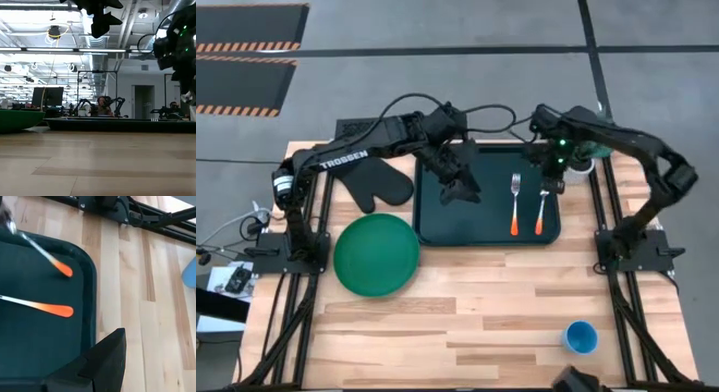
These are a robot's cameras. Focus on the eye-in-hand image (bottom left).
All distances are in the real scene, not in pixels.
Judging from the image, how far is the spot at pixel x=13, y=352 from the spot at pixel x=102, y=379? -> I'd say 31.4 centimeters.
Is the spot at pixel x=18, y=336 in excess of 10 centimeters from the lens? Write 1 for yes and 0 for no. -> 1
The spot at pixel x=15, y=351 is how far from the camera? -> Approximately 34.8 centimeters.
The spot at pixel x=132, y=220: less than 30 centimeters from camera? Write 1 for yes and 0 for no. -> 0
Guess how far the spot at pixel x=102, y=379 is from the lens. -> Looks like 6.6 centimeters.
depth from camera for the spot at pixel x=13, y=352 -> Looks like 34.6 centimeters.
